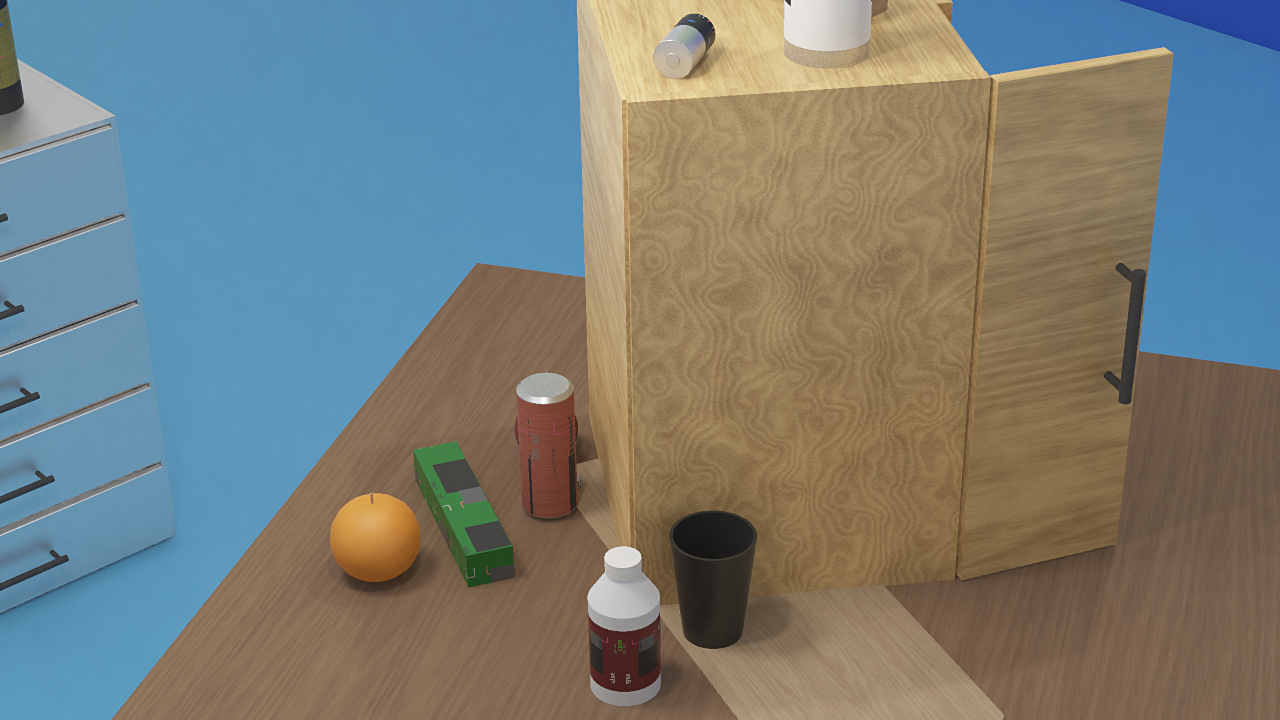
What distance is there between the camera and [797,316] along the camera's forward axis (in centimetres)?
179.5

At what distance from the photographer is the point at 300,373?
3974 mm

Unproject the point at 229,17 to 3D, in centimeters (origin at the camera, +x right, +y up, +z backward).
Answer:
(-104.7, 87.4, -553.5)

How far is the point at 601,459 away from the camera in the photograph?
2107 mm

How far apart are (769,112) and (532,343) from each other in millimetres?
696

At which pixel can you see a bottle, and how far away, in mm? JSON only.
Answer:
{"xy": [624, 632], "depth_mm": 1768}

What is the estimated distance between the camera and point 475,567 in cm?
194.5

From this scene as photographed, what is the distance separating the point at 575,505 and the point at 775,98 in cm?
52.1

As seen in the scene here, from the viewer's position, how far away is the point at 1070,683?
5.985ft

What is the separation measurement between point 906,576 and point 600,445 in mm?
339

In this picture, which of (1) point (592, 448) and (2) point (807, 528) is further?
(1) point (592, 448)

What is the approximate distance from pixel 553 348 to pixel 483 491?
0.335m

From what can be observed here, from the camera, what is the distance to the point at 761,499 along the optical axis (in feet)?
6.175

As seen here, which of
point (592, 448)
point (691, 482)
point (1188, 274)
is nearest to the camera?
point (691, 482)

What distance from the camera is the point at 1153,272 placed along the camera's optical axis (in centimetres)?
426.8

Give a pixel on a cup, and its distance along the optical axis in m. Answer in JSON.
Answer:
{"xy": [713, 575], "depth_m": 1.818}

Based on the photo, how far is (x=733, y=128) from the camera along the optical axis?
5.584 feet

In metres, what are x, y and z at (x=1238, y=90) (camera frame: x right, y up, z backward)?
(1.390, 0.626, -5.040)

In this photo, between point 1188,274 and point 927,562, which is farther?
point 1188,274
